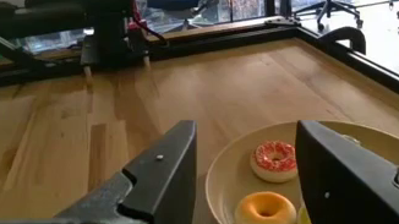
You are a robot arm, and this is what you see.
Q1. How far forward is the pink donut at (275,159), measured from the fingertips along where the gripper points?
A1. About 0.226 m along the axis.

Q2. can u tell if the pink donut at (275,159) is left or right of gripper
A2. Right, no doubt.

